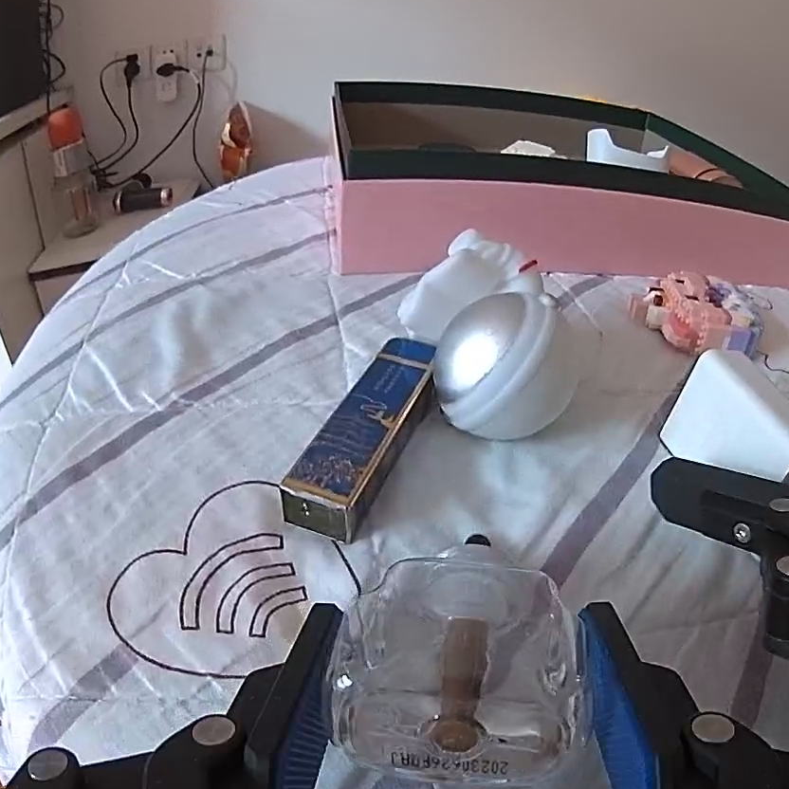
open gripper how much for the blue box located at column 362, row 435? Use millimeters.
23 mm or so.
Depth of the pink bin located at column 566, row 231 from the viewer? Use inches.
10.5 in from the camera.
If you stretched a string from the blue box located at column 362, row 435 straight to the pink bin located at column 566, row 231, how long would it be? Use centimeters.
Roughly 17.0 cm.
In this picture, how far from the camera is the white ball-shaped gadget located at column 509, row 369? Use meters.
Around 0.158 m.
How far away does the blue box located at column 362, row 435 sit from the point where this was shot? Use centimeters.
Maybe 16.0 cm.
